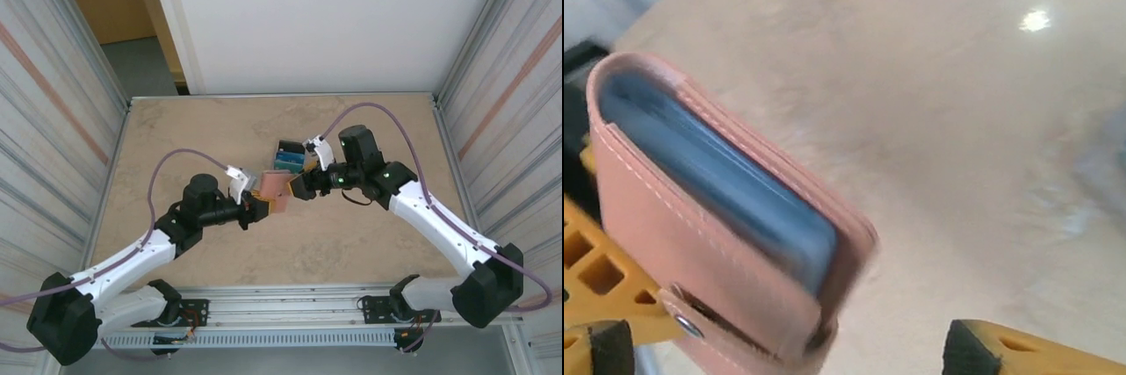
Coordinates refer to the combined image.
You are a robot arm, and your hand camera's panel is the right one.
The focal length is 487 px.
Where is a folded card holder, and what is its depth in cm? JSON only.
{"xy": [713, 232], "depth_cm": 9.4}
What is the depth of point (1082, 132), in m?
0.32
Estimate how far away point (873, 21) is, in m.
0.45
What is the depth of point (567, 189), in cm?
17.7
